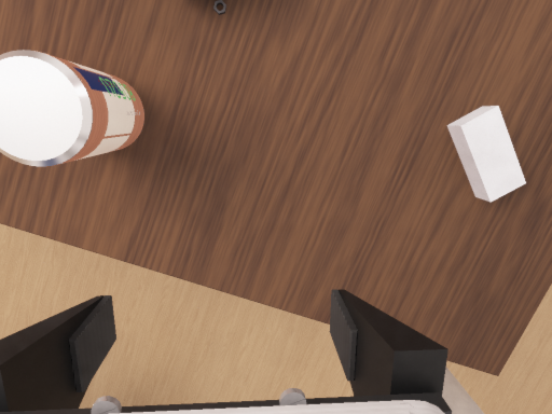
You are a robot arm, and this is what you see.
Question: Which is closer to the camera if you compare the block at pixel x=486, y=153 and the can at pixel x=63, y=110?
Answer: The can.

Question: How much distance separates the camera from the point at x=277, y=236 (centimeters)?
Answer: 36.6 cm.

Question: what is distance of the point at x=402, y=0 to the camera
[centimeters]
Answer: 32.4 cm.

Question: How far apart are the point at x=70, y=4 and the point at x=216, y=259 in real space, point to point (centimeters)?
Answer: 25.7 cm.

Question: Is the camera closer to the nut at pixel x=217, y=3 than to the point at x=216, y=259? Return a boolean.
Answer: True

